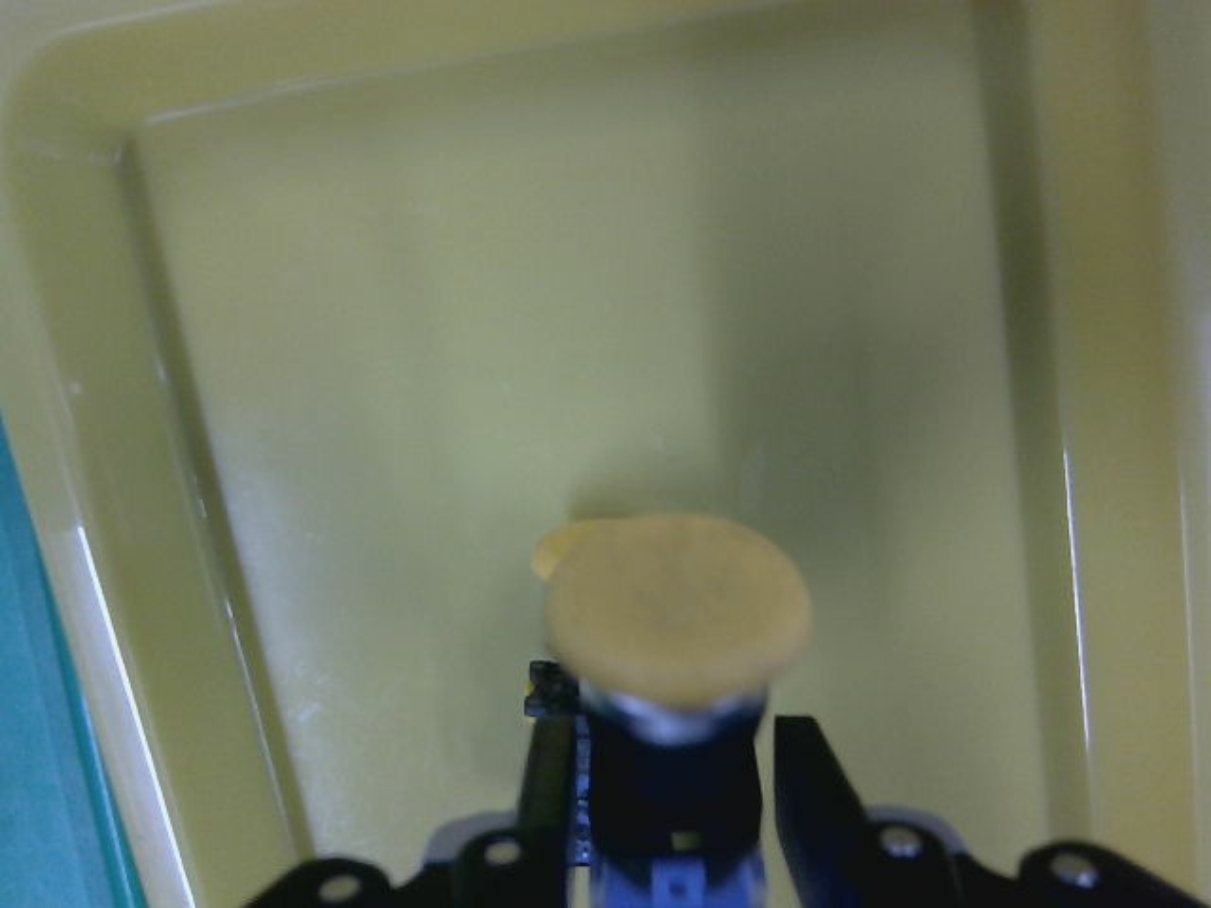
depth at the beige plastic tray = 8.2 inches
